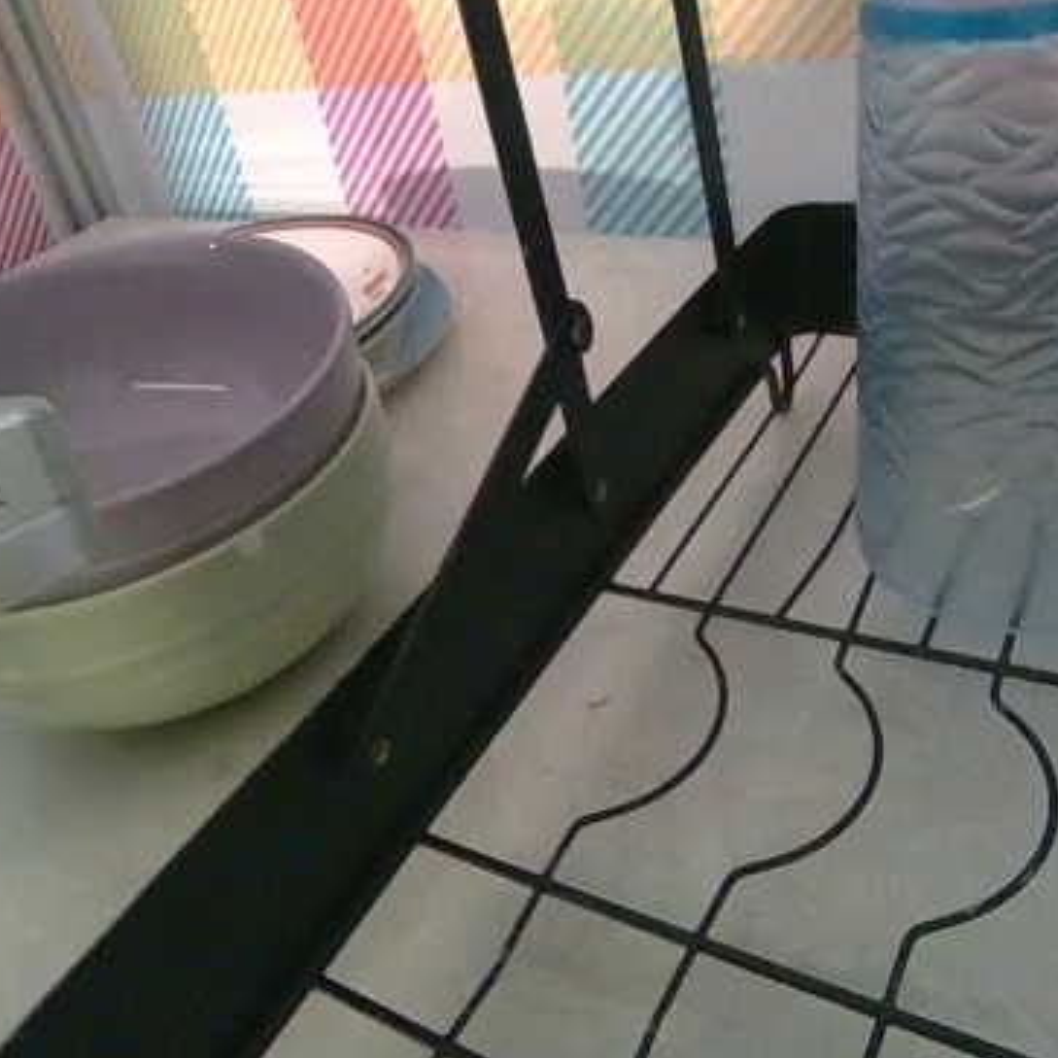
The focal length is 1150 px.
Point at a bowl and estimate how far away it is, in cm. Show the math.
Position in the image: (158, 648)
Edges: (17, 713), (385, 493)
Apparent size = √((385 - 17)² + (713 - 493)²) = 429 px
True size ≈ 11.6 cm
Depth = focal length · true size / apparent size = 1150 · 11.6 / 429 = 31.1 cm
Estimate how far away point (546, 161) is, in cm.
61.5
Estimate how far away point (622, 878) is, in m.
0.262
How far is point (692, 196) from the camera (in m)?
0.574
